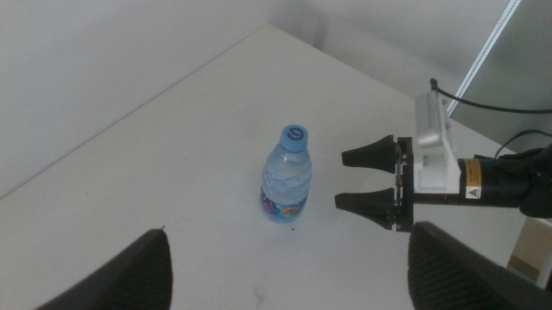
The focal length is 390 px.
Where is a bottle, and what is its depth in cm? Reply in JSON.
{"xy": [287, 176], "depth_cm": 47.8}
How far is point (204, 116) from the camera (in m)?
0.690
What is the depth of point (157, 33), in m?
0.623
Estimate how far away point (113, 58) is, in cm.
57.9
